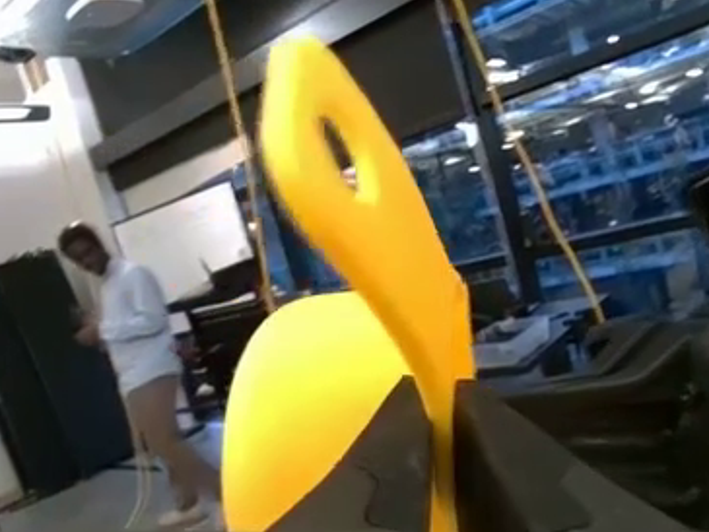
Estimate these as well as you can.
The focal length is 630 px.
I want to know how far the spot at (x=581, y=424) is from the camera. -> roughly 0.15 m
Which one is more in the foreground, the spot at (x=0, y=208) or the spot at (x=55, y=28)? -> the spot at (x=55, y=28)
Which of the spot at (x=18, y=156) and the spot at (x=640, y=245) is at the front, depth-wise? -> the spot at (x=640, y=245)
